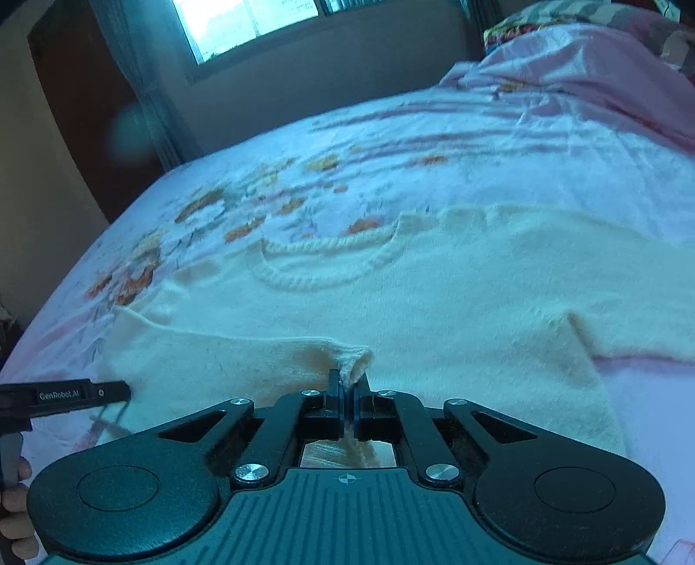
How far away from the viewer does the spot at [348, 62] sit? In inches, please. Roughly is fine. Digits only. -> 54
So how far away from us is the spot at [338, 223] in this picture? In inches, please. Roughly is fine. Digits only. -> 14
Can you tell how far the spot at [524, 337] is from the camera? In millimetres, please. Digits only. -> 171
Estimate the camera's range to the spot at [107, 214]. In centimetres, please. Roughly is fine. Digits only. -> 207
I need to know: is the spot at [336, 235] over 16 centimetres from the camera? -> yes
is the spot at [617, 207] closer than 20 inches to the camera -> yes
